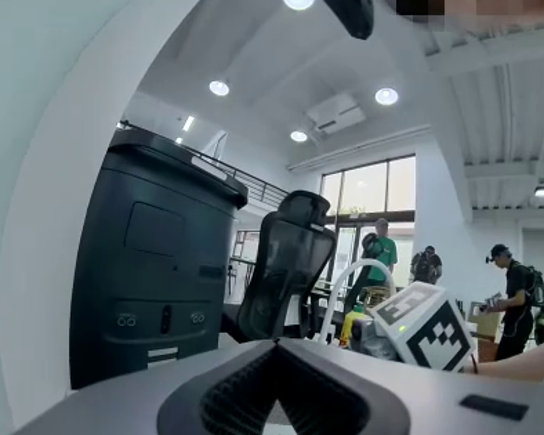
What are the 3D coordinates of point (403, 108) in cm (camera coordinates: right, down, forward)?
(299.1, -259.3, 413.4)

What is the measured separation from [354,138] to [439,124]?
3.897m

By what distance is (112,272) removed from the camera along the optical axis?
1.398ft

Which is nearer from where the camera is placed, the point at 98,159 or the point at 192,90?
the point at 98,159

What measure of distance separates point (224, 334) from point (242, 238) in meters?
4.962

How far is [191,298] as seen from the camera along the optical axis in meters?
0.593

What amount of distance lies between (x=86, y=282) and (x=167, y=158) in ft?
1.199

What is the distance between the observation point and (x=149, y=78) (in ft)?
14.520

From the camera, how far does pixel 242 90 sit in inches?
191.26

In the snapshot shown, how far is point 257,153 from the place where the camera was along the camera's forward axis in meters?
6.565

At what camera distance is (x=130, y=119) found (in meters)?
4.678

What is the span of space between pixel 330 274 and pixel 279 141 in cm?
437.8

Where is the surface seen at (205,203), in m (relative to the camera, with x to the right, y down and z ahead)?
(-0.211, -0.046, 0.646)

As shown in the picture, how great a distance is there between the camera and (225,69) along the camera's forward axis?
4318 mm

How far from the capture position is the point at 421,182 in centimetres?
427.2

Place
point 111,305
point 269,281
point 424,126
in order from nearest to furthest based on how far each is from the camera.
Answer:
point 111,305
point 269,281
point 424,126

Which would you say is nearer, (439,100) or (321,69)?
(439,100)

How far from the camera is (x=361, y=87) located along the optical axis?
4.030 meters

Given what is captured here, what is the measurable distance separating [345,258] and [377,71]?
466.0cm

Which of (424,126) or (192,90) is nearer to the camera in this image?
(424,126)

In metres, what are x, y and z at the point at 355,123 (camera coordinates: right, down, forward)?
(2.150, -2.493, 5.088)

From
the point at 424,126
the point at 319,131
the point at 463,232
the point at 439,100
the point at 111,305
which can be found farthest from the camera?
the point at 319,131

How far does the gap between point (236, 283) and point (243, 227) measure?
2008 millimetres
